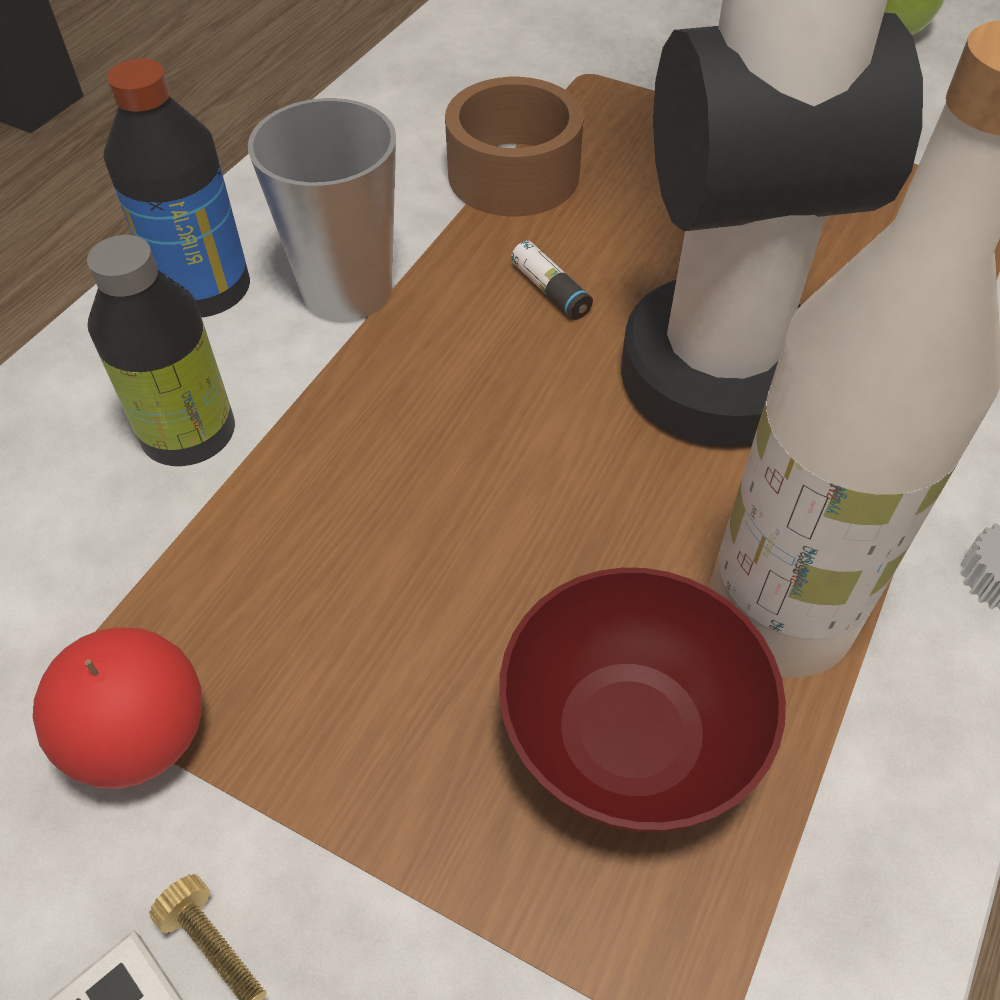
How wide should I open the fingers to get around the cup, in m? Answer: ~0.070 meters
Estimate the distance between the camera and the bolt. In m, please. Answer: ~0.409 meters
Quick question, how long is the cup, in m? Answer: ~0.129 meters
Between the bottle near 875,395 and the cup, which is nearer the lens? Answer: the bottle
